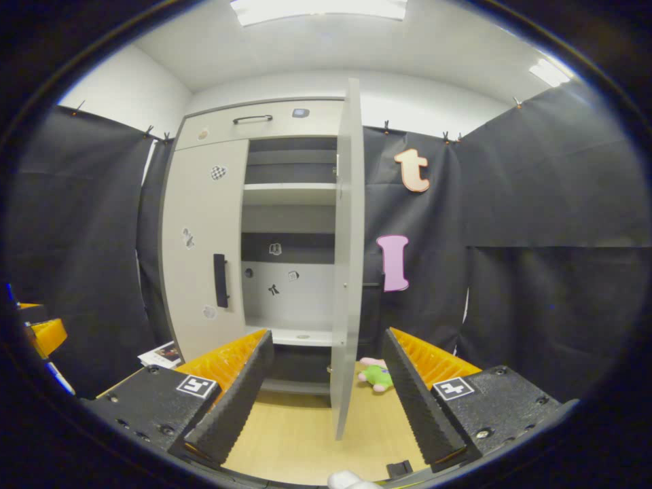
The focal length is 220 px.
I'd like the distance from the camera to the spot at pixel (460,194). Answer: 41.7 inches
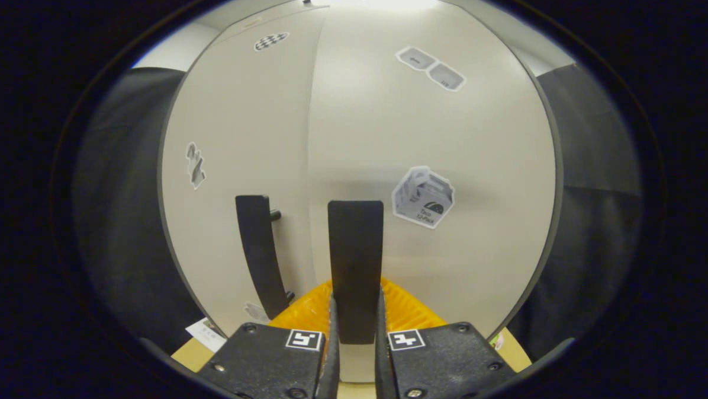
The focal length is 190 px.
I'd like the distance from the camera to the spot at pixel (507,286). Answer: 5.8 inches
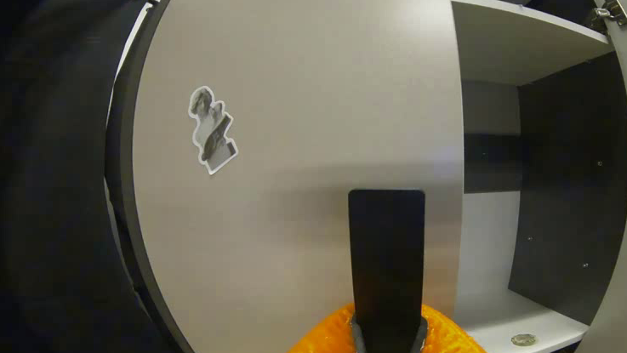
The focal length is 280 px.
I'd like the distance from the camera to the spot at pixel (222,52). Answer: 7.3 inches
